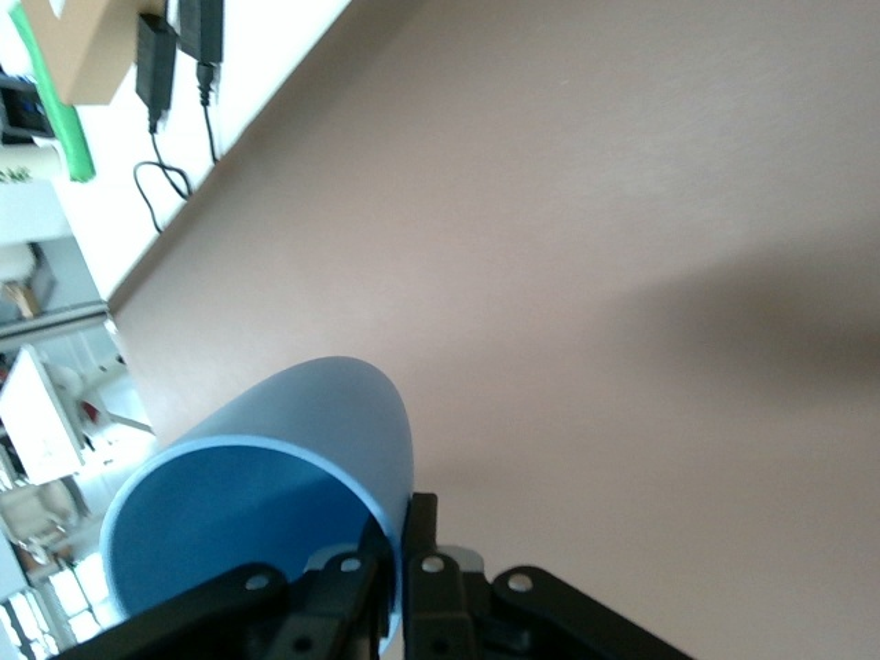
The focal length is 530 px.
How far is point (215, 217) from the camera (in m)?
0.727
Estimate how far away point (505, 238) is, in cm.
42.7
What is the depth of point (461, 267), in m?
0.465
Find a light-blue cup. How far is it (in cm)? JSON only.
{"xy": [279, 480], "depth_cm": 21.0}
